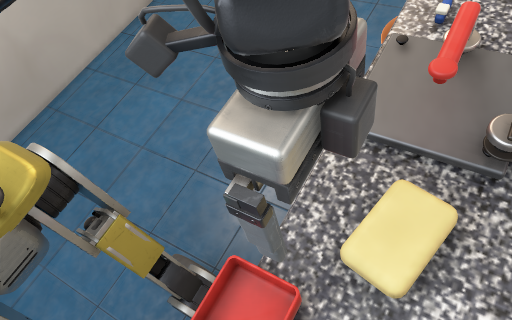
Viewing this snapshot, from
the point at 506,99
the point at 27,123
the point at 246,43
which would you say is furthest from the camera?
the point at 27,123

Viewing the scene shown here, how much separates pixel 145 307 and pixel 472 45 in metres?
1.22

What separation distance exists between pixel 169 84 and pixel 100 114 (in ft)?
1.19

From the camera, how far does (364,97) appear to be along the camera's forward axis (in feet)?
0.67

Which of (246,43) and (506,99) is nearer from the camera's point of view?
(246,43)

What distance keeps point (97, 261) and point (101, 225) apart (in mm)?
833

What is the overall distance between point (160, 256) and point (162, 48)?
0.62m

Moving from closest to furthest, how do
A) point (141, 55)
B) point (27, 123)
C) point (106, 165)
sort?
point (141, 55) < point (106, 165) < point (27, 123)

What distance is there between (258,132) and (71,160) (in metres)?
1.75

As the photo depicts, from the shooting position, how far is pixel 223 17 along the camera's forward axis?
165 millimetres

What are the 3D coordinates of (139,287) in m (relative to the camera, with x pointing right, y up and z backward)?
(-0.403, -0.441, -1.337)

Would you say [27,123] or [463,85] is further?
[27,123]

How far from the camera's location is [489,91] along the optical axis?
1.493ft

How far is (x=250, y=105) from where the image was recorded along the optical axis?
8.04 inches

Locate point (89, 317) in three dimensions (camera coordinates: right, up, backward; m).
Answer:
(-0.564, -0.534, -1.311)

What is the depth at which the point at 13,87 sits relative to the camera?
1.81 m

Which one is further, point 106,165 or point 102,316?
point 106,165

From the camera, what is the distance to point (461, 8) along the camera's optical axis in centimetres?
44.4

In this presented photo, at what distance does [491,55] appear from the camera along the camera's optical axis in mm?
485

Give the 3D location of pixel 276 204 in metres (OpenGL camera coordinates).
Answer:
(0.075, -0.163, -1.414)

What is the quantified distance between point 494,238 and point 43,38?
2049mm

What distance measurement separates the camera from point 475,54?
0.49m

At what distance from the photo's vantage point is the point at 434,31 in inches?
21.52
